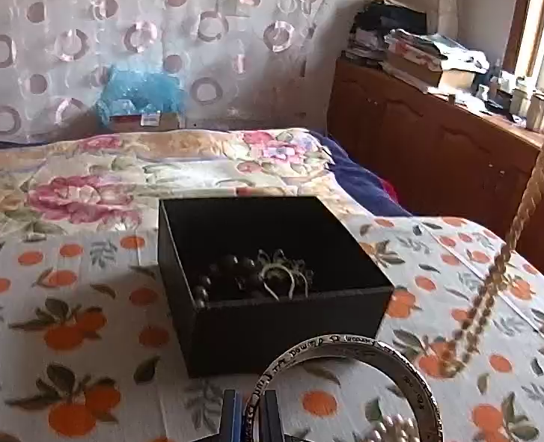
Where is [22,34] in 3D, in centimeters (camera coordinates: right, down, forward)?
(-103.0, -83.6, 164.1)

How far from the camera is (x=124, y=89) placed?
1.94 meters

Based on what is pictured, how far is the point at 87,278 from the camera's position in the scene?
0.33 metres

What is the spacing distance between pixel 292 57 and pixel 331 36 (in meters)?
0.26

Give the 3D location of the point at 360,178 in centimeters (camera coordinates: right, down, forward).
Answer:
(27.1, -13.5, 140.1)

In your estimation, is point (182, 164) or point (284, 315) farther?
point (182, 164)

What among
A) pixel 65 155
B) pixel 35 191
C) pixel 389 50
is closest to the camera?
pixel 35 191

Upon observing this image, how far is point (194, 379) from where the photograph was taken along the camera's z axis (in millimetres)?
259

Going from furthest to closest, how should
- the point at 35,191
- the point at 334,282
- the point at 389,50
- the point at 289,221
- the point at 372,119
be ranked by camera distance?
the point at 372,119
the point at 389,50
the point at 35,191
the point at 289,221
the point at 334,282

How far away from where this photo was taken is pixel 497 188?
4.860 feet

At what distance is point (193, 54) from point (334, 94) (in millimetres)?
767

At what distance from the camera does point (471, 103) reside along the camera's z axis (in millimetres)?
1662

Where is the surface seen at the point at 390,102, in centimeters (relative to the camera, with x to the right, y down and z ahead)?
(52.6, -53.8, 197.5)

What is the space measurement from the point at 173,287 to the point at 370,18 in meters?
2.18

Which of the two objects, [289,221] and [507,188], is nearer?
[289,221]

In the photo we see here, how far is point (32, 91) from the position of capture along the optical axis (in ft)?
5.83

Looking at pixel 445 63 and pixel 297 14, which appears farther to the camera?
pixel 297 14

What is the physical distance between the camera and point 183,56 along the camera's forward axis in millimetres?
2018

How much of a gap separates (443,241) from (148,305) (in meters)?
0.32

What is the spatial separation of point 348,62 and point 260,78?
1.510 feet

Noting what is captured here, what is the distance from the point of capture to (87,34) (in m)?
1.79

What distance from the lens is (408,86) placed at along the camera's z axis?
185.8 centimetres

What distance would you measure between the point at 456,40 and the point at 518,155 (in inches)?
35.97
